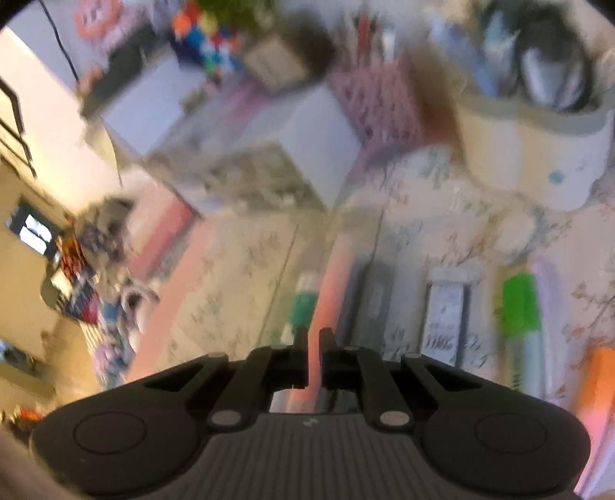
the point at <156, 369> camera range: 0.297 m
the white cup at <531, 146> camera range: 0.129 m
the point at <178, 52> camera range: 0.223 m
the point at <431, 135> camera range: 0.253 m
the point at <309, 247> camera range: 0.263 m
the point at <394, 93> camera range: 0.220 m
